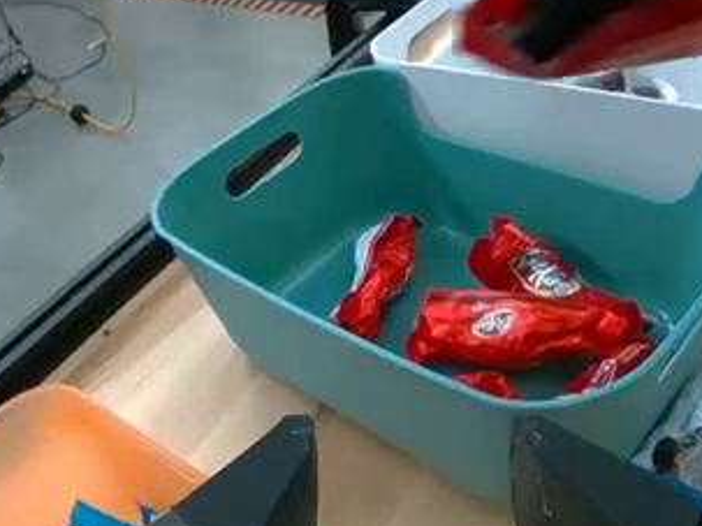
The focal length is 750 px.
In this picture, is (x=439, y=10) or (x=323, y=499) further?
(x=439, y=10)

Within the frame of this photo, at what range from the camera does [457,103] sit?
345mm

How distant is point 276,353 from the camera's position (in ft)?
0.947

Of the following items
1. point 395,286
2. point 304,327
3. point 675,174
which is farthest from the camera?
point 395,286

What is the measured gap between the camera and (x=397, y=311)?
1.102ft

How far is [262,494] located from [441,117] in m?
0.297

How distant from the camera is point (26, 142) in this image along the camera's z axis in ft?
8.278

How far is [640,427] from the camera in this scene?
23.9 centimetres

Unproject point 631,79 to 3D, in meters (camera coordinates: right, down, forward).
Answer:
(0.154, -0.100, 0.420)

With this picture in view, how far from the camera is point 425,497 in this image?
266mm

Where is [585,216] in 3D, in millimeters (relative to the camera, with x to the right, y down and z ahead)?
(98, -19, 318)

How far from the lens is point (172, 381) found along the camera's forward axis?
334mm

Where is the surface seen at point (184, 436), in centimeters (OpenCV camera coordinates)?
(-6.9, 7.2, 30.7)

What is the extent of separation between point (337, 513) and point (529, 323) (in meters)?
0.101

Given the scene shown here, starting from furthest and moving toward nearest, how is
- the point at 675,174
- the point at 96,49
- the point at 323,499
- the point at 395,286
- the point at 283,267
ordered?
1. the point at 96,49
2. the point at 283,267
3. the point at 395,286
4. the point at 675,174
5. the point at 323,499

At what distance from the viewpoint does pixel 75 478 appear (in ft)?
0.839

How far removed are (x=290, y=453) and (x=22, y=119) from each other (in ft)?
9.456

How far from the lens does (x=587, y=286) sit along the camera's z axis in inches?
11.95

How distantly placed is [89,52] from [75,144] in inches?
30.66

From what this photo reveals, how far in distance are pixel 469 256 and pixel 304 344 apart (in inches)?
4.02

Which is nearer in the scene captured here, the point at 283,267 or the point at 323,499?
the point at 323,499

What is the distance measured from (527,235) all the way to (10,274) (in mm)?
1896

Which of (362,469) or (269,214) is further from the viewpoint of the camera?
(269,214)
